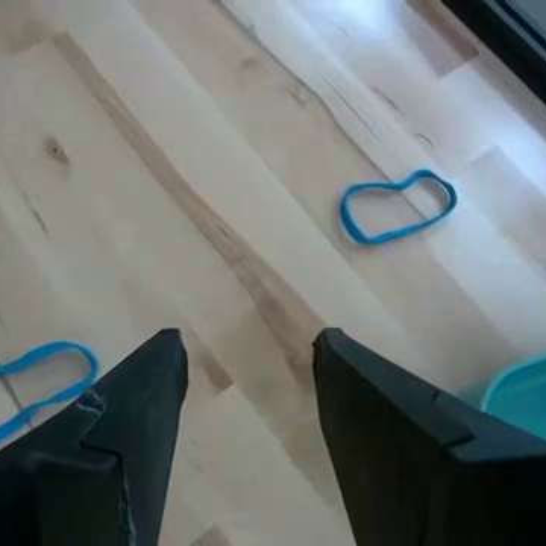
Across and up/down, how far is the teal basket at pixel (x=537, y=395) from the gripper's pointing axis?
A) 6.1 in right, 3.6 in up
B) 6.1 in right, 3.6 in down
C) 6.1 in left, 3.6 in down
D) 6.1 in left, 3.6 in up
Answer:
B
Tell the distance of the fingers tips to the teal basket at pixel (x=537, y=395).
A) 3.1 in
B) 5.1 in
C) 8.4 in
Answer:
C
